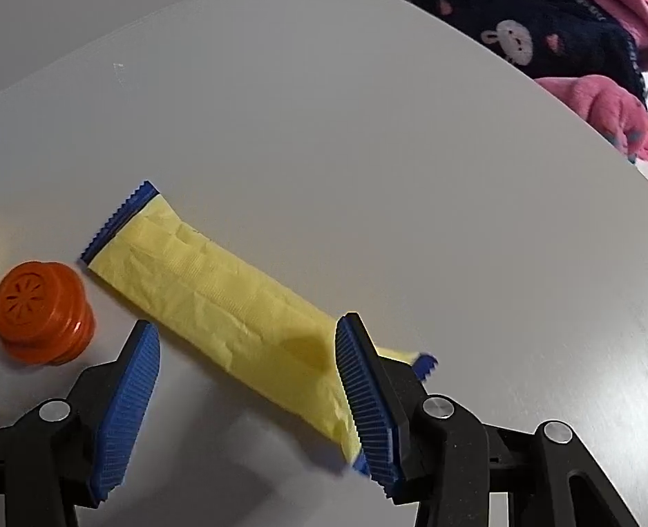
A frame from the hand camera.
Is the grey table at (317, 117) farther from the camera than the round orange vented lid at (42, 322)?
Yes.
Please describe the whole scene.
A black gripper with blue ridged finger pads reaches over a smooth pale grey surface. A yellow packet with dark blue ends lies by the gripper, and a round orange plastic object sits at the left. In the top right corner there is some dark blue and pink fabric with a small animal face on it.
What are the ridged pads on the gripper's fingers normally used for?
They help the gripper hold objects without slipping.
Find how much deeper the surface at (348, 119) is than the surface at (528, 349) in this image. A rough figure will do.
60 mm.
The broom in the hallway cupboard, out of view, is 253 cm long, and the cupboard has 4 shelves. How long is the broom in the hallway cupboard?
The broom is 253 cm long.
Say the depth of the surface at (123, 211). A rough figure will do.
174 mm.
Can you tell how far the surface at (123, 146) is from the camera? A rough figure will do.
212 mm.
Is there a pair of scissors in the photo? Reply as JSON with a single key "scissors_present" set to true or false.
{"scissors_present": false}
